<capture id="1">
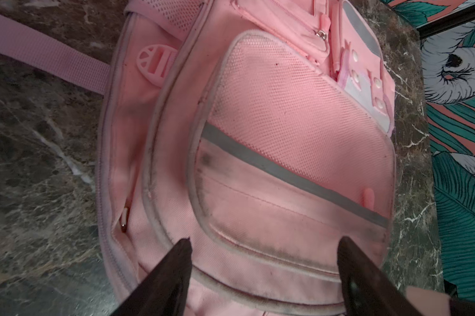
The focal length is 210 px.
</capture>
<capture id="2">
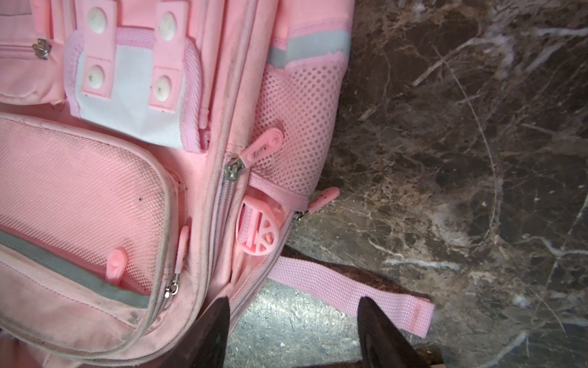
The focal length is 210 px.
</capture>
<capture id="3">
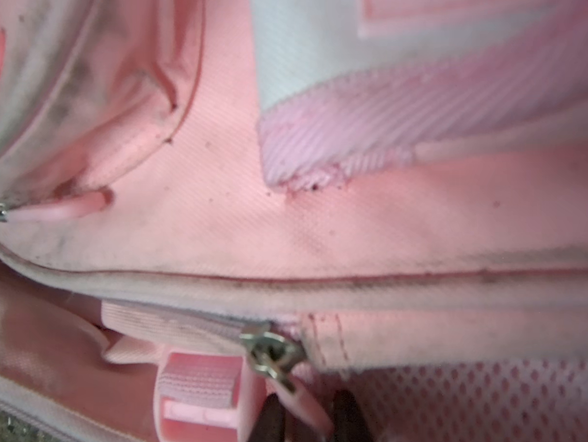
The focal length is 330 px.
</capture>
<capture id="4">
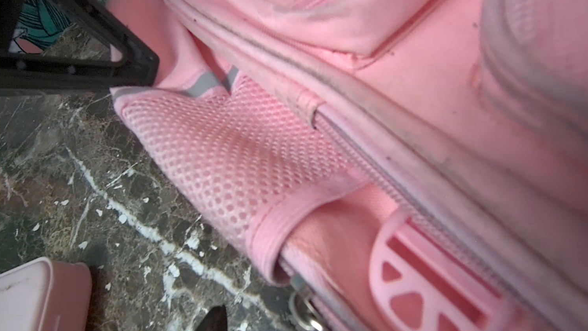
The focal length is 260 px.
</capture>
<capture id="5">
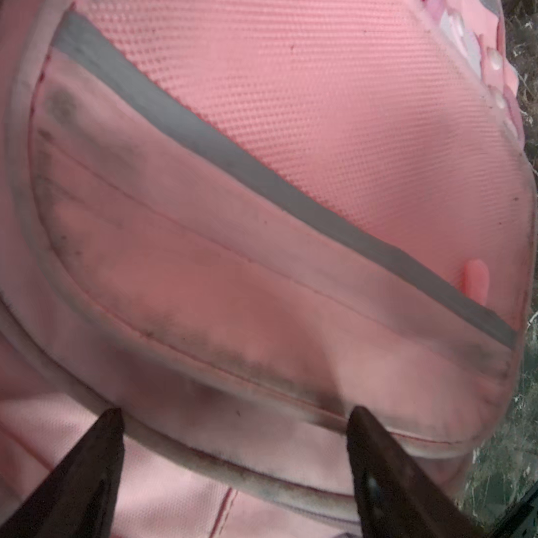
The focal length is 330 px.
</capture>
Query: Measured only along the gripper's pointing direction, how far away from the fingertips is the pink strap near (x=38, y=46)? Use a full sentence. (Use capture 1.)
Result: The gripper's remaining advance to be level with the pink strap near (x=38, y=46) is 4.3 in.
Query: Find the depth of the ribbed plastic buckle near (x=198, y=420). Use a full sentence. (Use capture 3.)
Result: The camera is separated from the ribbed plastic buckle near (x=198, y=420) by 3.5 in.
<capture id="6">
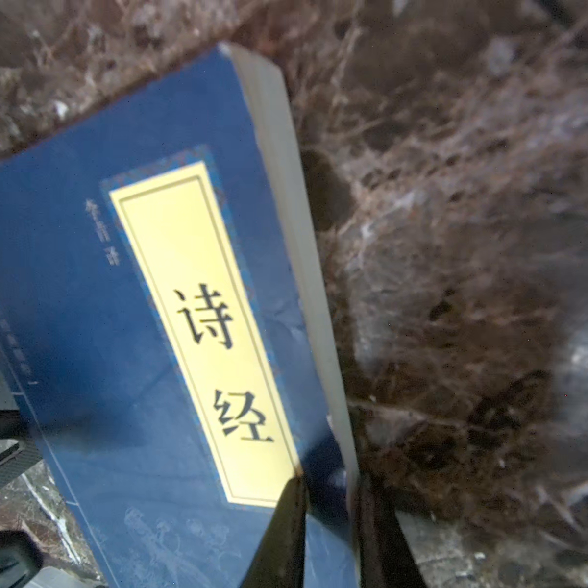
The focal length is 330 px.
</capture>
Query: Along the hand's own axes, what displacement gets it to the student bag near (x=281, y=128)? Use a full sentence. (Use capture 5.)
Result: Using the gripper's own axes, the move from the fingertips to the student bag near (x=281, y=128) is 0.7 in to the right, 2.7 in up and 1.8 in forward.
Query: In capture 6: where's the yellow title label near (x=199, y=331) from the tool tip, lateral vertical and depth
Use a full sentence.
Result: To touch the yellow title label near (x=199, y=331), the robot must shift its gripper 1.3 in to the left, 1.7 in up and 0.4 in forward.
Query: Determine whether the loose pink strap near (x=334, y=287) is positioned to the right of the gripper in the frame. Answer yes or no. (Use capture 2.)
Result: yes
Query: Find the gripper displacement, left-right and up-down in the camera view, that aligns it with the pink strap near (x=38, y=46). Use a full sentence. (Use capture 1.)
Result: The lateral and vertical move bringing the gripper in line with the pink strap near (x=38, y=46) is 6.6 in to the left and 2.7 in up.
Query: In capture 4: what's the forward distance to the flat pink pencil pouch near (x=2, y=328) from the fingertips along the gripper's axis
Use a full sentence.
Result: For the fingertips to be even with the flat pink pencil pouch near (x=2, y=328), the arm must advance 1.2 in.
